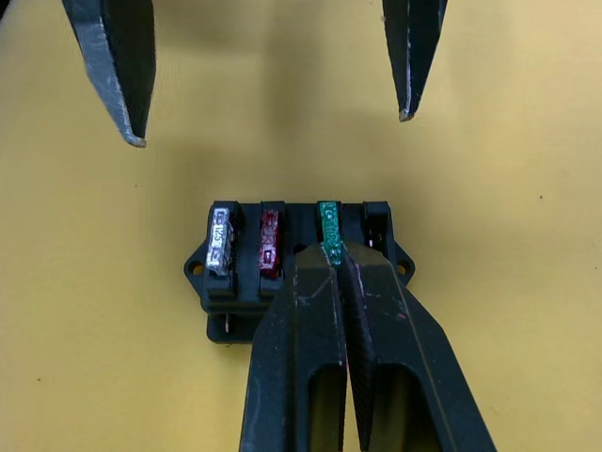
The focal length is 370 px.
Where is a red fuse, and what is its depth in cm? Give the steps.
Position in the image: (270, 231)
Opposite edges: (268, 277), (271, 210)
Apparent span = sqrt((271 - 268)^2 + (277 - 210)^2) = 67 px
Real span: about 2.2 cm
Distance from the camera = focal length * real span / apparent span = 370 * 2.2 / 67 = 12.1 cm
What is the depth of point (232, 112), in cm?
16.2
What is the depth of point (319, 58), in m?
0.176
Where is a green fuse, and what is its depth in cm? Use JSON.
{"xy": [329, 212], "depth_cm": 11.1}
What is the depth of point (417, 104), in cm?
10.2
